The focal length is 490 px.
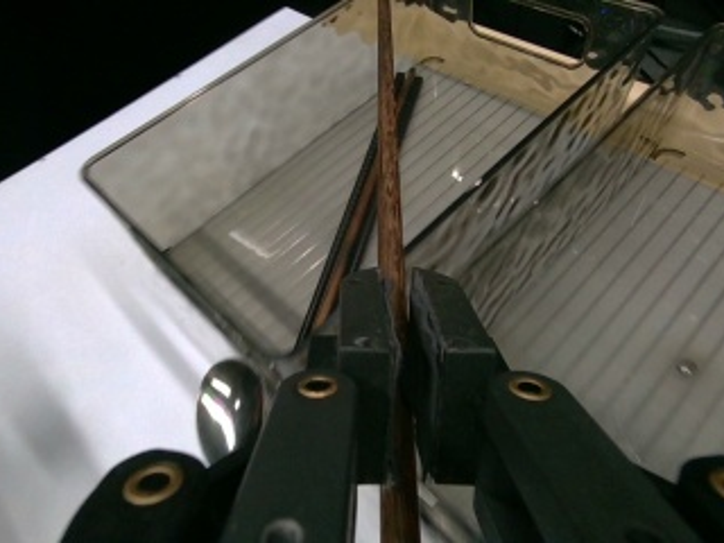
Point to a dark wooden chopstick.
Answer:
(388, 145)

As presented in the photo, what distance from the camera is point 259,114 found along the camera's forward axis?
29.2 cm

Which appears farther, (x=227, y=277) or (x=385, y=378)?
(x=227, y=277)

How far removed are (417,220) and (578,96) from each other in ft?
0.34

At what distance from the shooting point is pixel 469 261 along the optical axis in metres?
0.23

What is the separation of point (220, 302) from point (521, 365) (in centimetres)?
15.9

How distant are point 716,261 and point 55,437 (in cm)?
33.8

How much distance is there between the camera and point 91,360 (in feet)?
0.84

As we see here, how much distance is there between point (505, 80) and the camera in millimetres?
341

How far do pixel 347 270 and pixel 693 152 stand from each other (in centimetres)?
20.7

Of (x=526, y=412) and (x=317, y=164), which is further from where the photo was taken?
(x=317, y=164)

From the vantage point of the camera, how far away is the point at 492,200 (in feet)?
0.70

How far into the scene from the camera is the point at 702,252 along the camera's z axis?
253 millimetres

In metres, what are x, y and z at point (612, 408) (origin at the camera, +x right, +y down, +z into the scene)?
(0.107, 0.059, 0.214)

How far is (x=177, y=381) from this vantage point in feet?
0.80

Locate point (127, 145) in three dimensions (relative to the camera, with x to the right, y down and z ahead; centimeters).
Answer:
(-11.8, -6.3, 24.2)

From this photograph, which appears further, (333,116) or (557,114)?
(333,116)

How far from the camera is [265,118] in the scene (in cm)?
29.8
